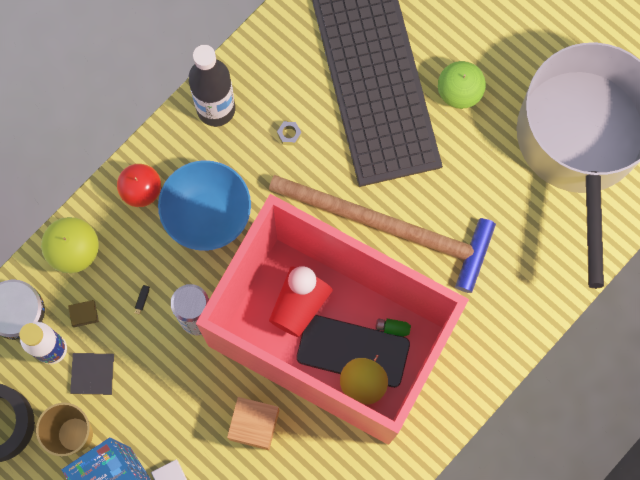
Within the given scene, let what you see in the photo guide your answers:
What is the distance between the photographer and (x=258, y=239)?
1828 mm

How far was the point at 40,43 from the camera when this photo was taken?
9.938 feet

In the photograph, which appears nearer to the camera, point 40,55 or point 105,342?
point 105,342

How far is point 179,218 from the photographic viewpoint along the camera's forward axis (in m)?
2.01

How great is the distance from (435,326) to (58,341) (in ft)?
1.79

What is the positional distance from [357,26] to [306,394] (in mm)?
580

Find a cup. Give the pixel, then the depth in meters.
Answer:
[64, 430], 1.944 meters

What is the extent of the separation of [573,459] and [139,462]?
1.22 metres

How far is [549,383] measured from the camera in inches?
113.01

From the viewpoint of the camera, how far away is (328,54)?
2.06 metres

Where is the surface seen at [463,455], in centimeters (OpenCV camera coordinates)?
(30.3, 45.5, 283.7)

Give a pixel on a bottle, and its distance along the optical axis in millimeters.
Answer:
(211, 88), 1896 millimeters

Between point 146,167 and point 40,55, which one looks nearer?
point 146,167

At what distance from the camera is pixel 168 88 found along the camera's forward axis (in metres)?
3.01

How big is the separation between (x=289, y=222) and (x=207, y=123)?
0.28 m

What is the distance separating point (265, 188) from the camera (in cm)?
202.8

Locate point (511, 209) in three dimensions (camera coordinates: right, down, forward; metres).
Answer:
(0.288, -0.046, 2.023)

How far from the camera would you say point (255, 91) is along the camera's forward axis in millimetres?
2061

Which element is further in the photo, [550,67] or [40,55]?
[40,55]
